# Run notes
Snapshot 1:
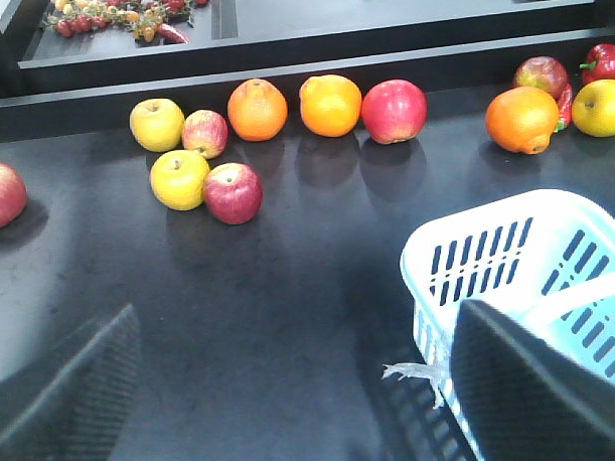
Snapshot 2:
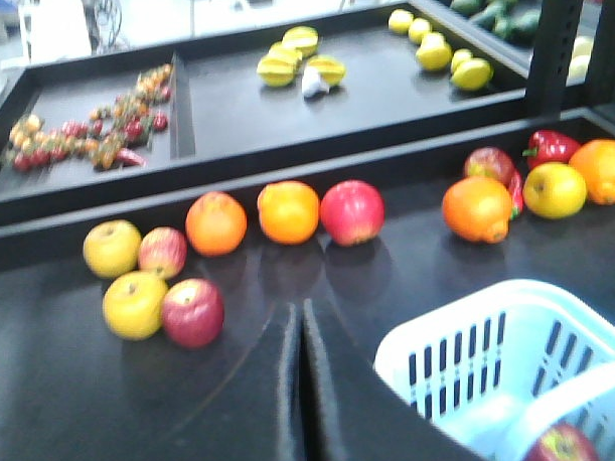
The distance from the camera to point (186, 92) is 1.230 m.
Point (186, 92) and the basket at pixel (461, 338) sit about 0.980 m from each other.
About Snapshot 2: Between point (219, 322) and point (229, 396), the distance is 0.554 m.
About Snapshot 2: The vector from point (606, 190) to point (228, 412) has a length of 0.797 m.
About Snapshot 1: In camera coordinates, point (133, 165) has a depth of 0.753 m.
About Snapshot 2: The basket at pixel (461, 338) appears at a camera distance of 0.483 m.
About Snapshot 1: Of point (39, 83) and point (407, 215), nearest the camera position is point (407, 215).
